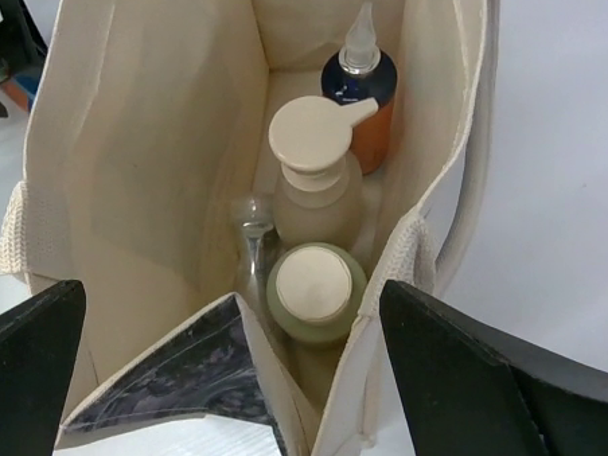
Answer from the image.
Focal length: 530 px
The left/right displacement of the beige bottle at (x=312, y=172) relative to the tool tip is 46 millimetres right.
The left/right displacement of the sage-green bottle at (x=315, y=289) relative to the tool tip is 51 millimetres right.
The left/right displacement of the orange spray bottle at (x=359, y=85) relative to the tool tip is 91 millimetres right.
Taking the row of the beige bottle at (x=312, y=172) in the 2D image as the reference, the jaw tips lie below it.
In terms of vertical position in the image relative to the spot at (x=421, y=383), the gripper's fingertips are further up.
